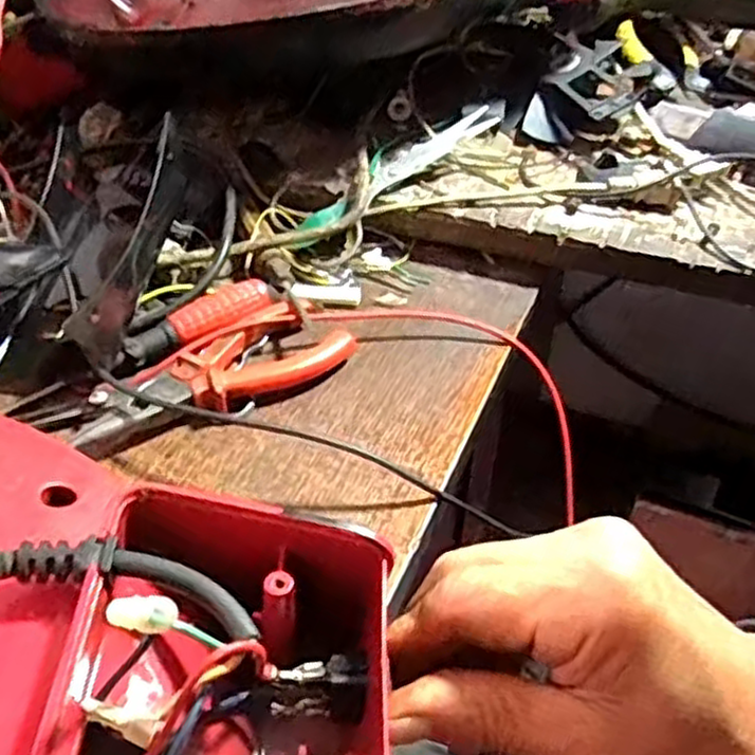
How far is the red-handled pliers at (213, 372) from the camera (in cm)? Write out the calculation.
Opposite edges: (82, 452), (341, 330)
Actual span parallel to the image plane ~ 14.2 cm
Span in the image = sqrt((341 - 82)**2 + (452 - 330)**2) = 286 px
Focal length ~ 800 px
Distance = focal length * actual span / span in the image = 800 * 14.2 / 286 = 39.7 cm
